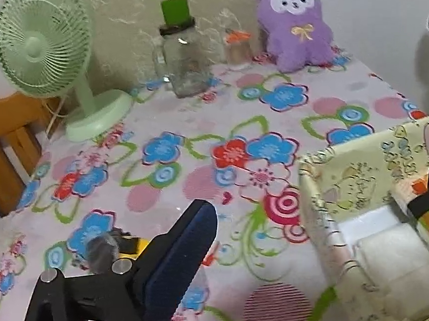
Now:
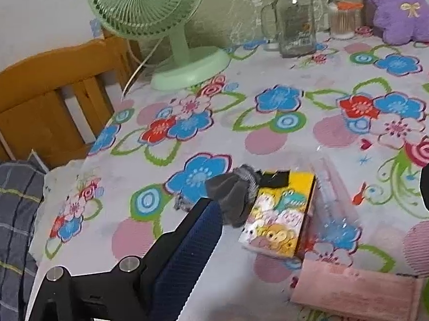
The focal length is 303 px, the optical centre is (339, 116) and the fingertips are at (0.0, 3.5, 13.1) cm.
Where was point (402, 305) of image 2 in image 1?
out of view
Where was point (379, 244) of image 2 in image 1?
[222, 306]
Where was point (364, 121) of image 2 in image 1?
[231, 171]
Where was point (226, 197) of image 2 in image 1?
[97, 260]
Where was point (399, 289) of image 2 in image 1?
out of view
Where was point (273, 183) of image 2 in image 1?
[128, 249]
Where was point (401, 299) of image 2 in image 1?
out of view
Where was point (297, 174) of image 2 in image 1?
[143, 241]
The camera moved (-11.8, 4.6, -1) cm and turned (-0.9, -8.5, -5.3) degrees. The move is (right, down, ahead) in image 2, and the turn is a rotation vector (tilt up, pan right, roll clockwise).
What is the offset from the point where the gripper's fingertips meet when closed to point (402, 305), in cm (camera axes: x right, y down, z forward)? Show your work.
Match in image 1: out of view, so can't triangulate
Depth by eye ≈ 18.3 cm
Right of the camera ≈ 4.5 cm
Down from the camera ≈ 13.5 cm
From the fingertips = (right, down, depth) - fingertips = (4.5, 13.5, 18.3) - (0.0, 3.5, 13.1) = (4.5, 10.0, 5.2) cm
Between the fingers? no
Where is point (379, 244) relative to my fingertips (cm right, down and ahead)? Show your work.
Match in image 1: (222, 306)
Lens distortion: too large to triangulate
Depth by eye ≈ 23.8 cm
Right of the camera ≈ 3.4 cm
Down from the camera ≈ 10.8 cm
From the fingertips = (right, down, depth) - fingertips = (3.4, 10.8, 23.8) - (0.0, 3.5, 13.1) = (3.4, 7.3, 10.7) cm
Between the fingers? no
